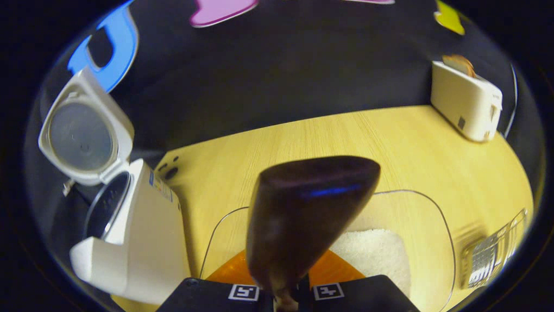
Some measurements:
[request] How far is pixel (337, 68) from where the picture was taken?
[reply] Approximately 0.308m.
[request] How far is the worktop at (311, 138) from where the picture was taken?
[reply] Approximately 0.390m.
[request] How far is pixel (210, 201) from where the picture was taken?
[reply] Approximately 0.337m.
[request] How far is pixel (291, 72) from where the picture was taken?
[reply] Approximately 0.319m.
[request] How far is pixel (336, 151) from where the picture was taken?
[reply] Approximately 0.332m.
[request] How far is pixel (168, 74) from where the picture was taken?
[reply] Approximately 0.280m.
